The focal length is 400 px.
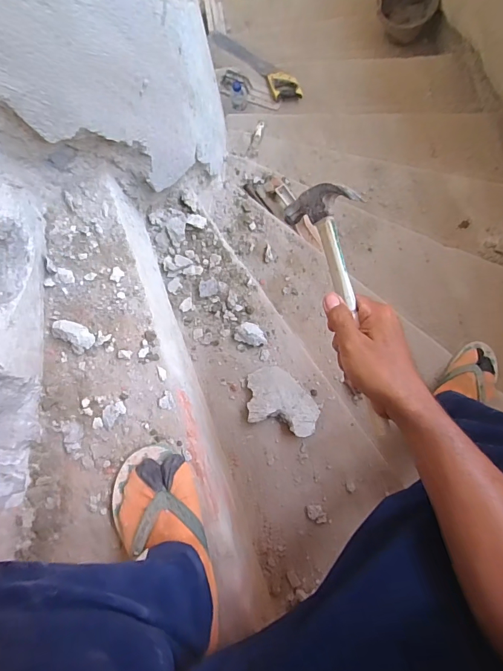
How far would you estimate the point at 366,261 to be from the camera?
1087 mm

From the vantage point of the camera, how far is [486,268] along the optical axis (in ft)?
3.544

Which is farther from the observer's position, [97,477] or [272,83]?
[272,83]

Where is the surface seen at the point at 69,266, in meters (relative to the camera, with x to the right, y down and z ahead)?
(-0.257, -0.097, 0.569)

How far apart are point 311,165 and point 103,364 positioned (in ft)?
3.295

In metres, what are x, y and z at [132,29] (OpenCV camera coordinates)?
(-0.125, -0.320, 0.423)

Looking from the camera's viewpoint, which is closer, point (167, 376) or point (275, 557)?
point (167, 376)

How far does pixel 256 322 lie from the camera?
0.736 meters

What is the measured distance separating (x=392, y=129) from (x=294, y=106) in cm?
43.6

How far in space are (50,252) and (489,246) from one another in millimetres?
1212

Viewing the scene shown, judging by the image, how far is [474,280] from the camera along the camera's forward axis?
106.9 cm

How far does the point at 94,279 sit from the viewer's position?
56.7 cm

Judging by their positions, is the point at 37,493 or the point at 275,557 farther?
the point at 275,557

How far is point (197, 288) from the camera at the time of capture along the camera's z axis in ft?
2.441

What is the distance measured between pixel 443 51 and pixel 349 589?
1.985 meters

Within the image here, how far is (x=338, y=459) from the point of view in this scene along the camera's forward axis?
0.710m

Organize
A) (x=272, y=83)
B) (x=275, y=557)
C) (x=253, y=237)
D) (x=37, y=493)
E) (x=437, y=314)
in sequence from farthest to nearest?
(x=272, y=83)
(x=437, y=314)
(x=253, y=237)
(x=275, y=557)
(x=37, y=493)

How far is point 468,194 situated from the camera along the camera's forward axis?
1237 millimetres

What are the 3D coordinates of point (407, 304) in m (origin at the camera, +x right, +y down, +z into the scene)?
(0.414, -0.081, 1.073)

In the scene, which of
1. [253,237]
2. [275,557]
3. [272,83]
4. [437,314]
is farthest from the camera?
[272,83]

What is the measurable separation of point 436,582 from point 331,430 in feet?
1.108

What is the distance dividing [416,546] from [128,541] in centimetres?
34.0

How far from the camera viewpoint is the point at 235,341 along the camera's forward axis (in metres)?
0.738
